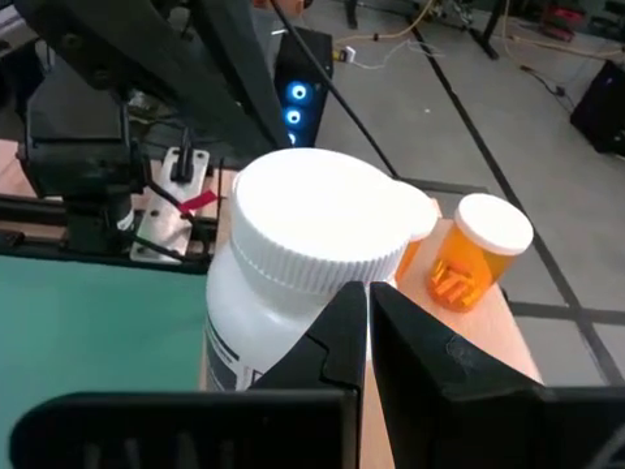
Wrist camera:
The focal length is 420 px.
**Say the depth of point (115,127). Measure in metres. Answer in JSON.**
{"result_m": 0.34}

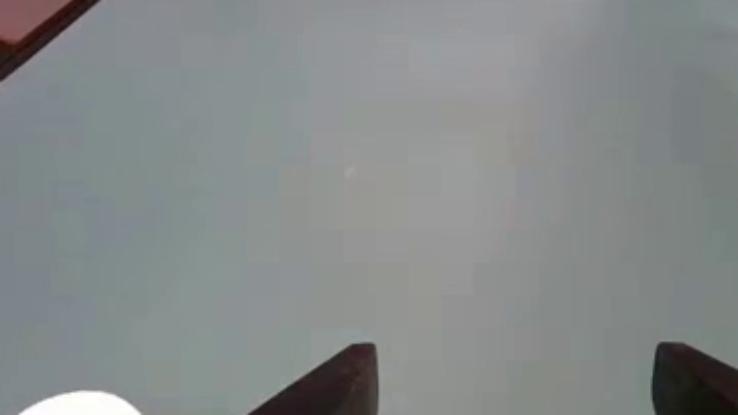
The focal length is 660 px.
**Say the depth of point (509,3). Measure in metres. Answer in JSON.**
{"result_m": 0.54}

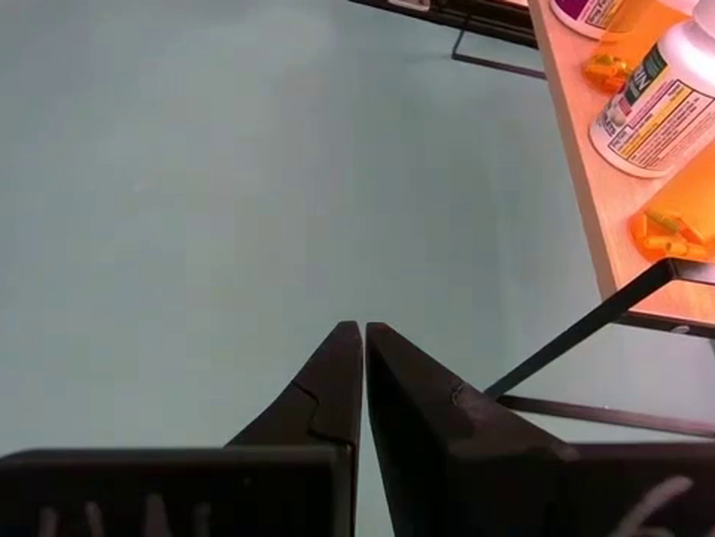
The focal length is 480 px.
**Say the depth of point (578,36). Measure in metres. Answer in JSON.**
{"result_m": 0.36}

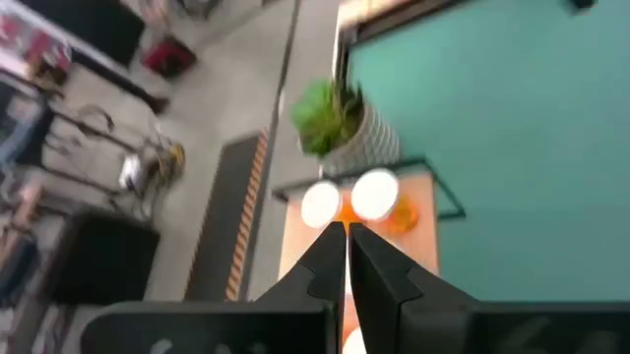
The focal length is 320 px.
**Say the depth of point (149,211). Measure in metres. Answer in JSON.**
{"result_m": 2.88}

